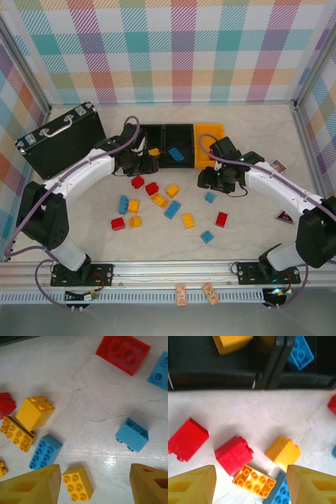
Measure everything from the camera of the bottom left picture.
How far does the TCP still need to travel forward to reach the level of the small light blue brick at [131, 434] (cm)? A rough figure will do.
6 cm more.
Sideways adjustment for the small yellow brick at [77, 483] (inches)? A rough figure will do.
1 in left.
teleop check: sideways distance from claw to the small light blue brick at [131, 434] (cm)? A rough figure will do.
4 cm right, more or less.
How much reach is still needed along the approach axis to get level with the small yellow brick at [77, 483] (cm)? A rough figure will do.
About 8 cm, forward only.
